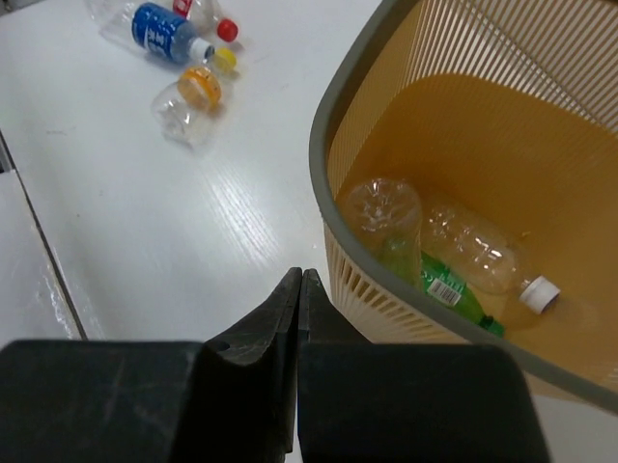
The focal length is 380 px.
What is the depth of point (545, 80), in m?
0.299
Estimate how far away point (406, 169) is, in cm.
42.3
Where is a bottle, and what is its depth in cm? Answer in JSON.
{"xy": [458, 236], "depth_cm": 42.0}
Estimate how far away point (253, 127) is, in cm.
53.7
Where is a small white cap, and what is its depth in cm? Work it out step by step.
Pixel: (542, 291)
Opposite edges: (528, 306), (550, 282)
Span in the image = sqrt((550 - 528)^2 + (306 - 282)^2) = 33 px
Real span ≈ 2.9 cm
Depth = focal length * real span / span in the image = 380 * 2.9 / 33 = 33.4 cm
